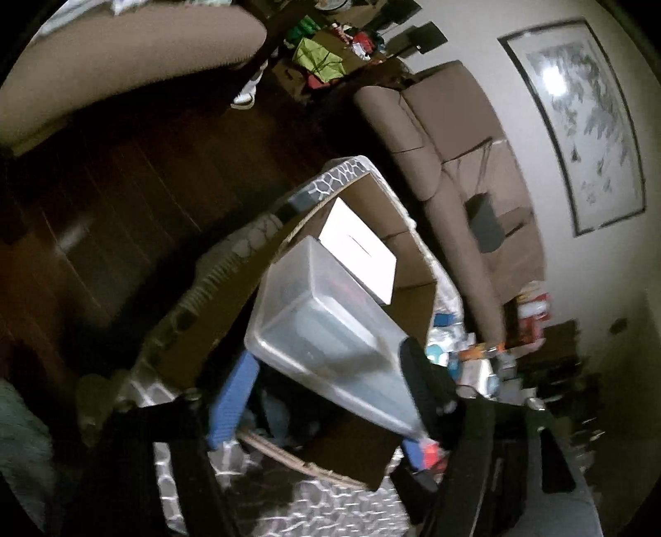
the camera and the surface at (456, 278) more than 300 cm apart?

no

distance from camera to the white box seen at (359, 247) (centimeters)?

Maybe 28.2 cm.

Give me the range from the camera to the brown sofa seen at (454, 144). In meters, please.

The depth is 1.286 m.

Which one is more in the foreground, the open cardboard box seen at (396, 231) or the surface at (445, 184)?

The open cardboard box seen at (396, 231) sits closer.

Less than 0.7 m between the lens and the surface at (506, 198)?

no

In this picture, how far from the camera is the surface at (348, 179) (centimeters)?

It's about 51.3 cm away.

